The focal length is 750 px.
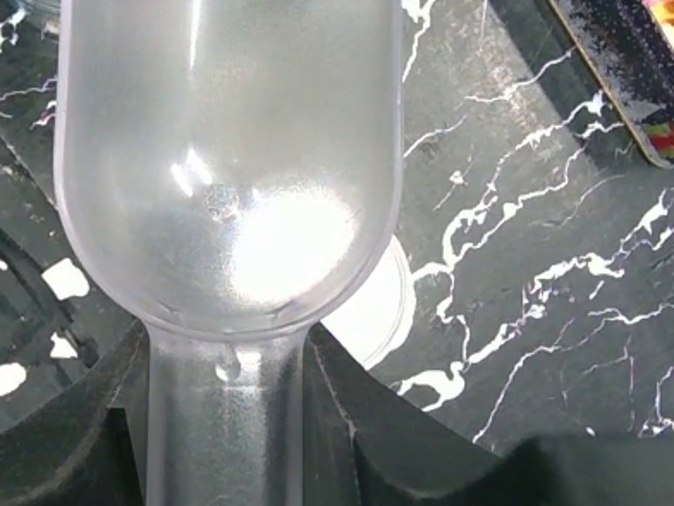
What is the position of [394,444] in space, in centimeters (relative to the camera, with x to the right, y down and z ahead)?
(0.6, 2.1, 8.5)

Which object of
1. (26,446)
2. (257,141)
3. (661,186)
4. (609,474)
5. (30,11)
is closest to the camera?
(609,474)

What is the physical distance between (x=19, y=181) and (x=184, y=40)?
9.57 inches

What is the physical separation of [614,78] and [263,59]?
0.990ft

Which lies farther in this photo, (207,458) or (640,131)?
(640,131)

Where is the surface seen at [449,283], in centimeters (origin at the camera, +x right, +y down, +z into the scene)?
(5.4, 1.5, 37.8)

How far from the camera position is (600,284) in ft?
1.31

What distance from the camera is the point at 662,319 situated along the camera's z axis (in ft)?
1.35

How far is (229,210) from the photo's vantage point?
117mm

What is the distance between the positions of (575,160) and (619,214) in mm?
37

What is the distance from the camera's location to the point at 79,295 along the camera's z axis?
1.108 ft

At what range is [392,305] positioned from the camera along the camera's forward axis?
0.37m

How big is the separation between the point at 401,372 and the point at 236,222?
0.27m

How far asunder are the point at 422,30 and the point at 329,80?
0.837 feet

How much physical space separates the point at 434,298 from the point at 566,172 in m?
0.09

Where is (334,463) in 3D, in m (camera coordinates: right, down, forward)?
(0.000, 0.023, 0.084)

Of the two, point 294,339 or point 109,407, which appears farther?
point 294,339

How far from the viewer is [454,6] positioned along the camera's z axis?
1.199ft

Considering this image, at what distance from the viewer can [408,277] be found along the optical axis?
37.0cm

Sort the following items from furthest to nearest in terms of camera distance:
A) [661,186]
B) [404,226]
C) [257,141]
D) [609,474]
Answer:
[661,186] → [404,226] → [257,141] → [609,474]

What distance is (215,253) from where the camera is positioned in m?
0.12

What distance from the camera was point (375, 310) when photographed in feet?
1.19
